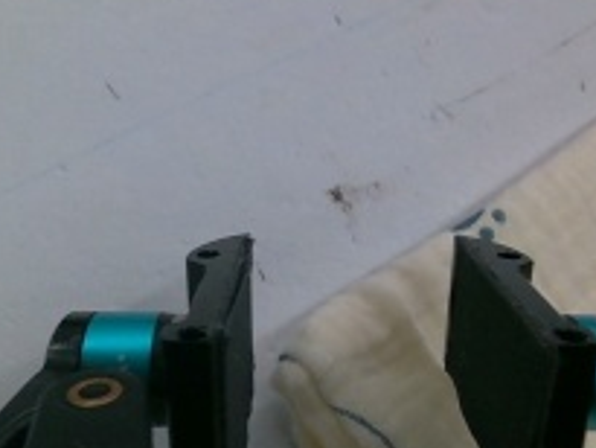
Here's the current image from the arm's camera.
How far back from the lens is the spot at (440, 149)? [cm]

Roughly 15.7 centimeters from the viewpoint.

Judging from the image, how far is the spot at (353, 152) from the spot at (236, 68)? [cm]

The distance is about 3.6 centimeters.

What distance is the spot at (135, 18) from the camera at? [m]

Somewhere near 0.161 meters.

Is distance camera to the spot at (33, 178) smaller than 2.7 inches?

nope

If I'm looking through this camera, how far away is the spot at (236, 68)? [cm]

The depth is 15.9 centimeters.

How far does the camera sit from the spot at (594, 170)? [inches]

About 6.0 inches from the camera.

